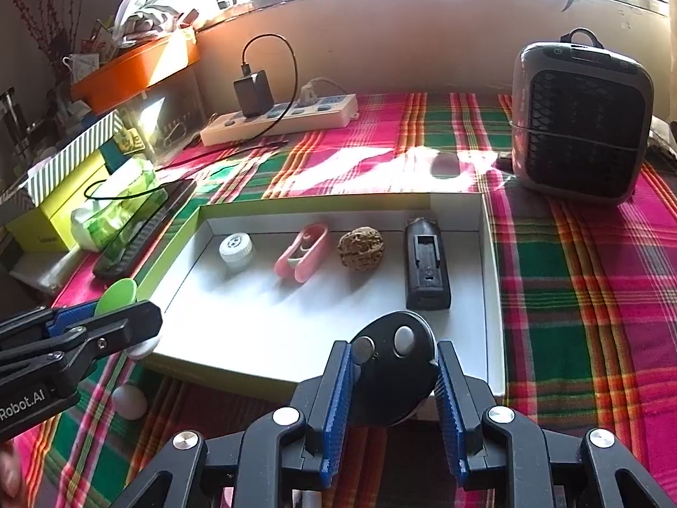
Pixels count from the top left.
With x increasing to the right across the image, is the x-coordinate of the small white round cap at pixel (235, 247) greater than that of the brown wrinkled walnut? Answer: no
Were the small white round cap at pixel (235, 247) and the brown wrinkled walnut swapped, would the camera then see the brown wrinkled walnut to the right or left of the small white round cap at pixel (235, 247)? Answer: left
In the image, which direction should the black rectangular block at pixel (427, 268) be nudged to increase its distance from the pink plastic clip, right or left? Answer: right
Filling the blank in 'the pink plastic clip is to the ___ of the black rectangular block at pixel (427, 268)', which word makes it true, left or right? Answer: left
